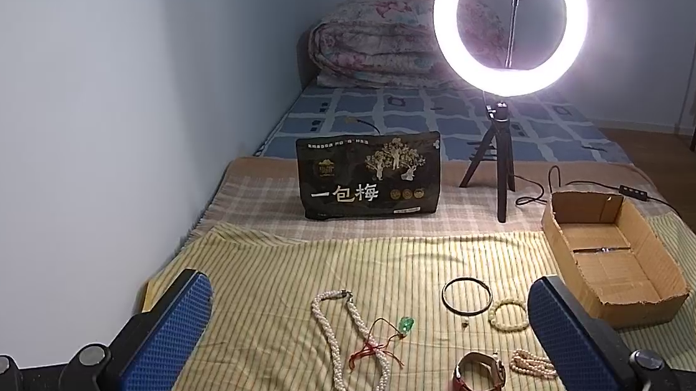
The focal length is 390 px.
Query: Which way should I slide the picture under the crop box to centre the brown-strapped watch, left or right? Answer in JSON.
Result: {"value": "left"}
Query: Would the brown-strapped watch be in the half of this photo touching the neighbouring image if the neighbour went on the left? Answer in JSON.
Result: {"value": "no"}
